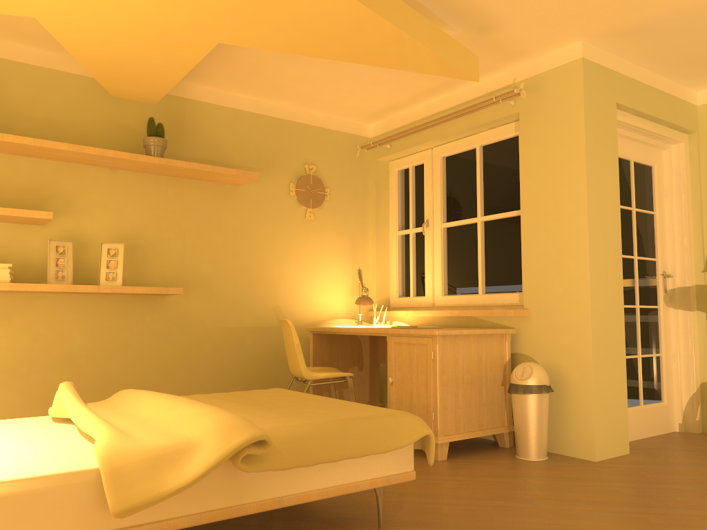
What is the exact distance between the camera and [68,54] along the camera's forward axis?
376cm

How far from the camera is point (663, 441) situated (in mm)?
3919

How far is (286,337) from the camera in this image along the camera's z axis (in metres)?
3.98

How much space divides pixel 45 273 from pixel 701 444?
4143 mm

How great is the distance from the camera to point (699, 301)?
4277 millimetres

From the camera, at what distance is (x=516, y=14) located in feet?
10.7

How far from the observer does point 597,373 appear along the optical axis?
3.43m

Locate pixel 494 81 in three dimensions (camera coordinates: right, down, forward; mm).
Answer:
(944, -1225, 4093)

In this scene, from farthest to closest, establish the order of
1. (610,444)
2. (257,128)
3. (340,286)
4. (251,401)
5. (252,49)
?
(340,286) > (257,128) > (252,49) > (610,444) > (251,401)

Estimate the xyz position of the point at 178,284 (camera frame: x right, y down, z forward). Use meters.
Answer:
(-1.17, 0.13, 4.10)

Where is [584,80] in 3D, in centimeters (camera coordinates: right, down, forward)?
(134, -107, 355)

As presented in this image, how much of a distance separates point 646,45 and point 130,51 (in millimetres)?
2932

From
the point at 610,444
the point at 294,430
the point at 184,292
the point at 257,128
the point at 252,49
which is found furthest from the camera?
the point at 257,128

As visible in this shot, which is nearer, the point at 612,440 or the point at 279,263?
the point at 612,440

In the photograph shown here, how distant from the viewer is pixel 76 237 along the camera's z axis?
374 cm

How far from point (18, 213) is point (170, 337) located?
1.22m

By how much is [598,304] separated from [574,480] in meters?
1.01

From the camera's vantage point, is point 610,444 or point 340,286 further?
point 340,286

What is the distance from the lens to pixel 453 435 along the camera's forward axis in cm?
346

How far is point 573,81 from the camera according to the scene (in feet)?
11.8

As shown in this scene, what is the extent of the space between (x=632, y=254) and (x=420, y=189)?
1627 mm

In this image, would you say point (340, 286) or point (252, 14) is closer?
point (252, 14)

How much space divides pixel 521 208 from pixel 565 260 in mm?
463
